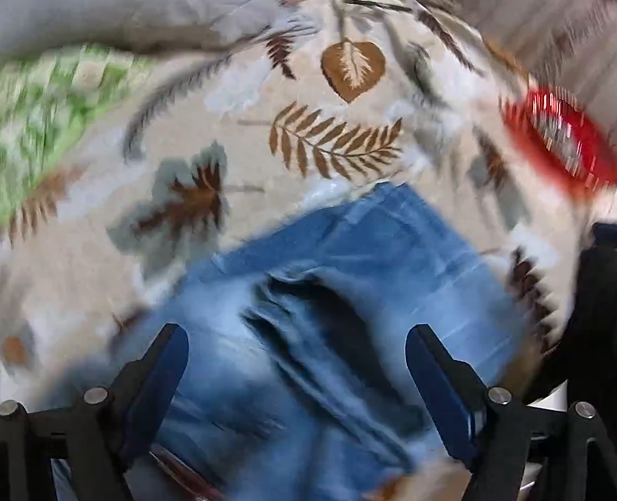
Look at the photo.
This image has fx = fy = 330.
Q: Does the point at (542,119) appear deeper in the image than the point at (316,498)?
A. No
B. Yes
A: B
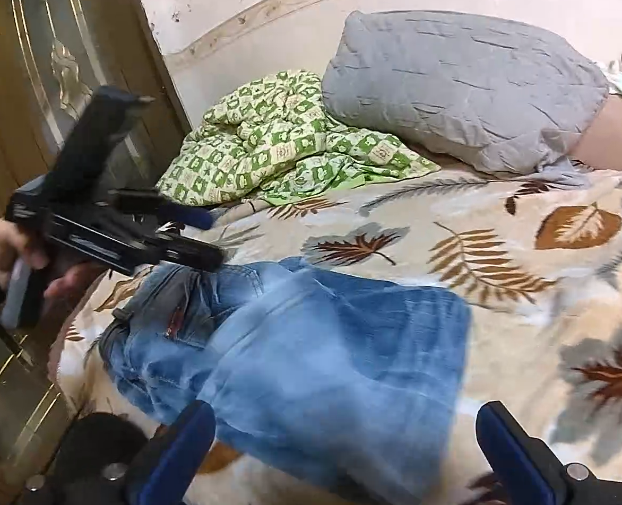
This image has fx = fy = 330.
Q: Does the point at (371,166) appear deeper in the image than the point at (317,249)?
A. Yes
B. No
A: A
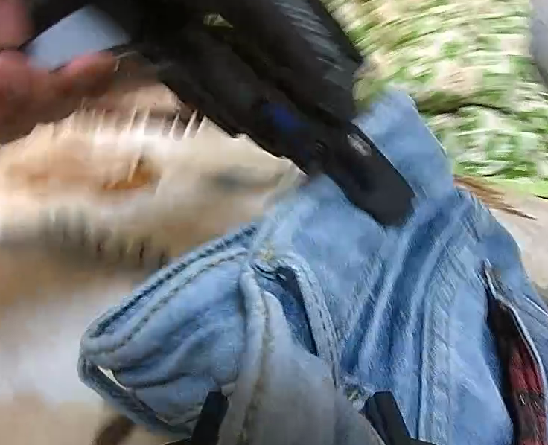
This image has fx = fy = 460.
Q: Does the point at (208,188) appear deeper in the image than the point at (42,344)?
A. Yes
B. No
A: A
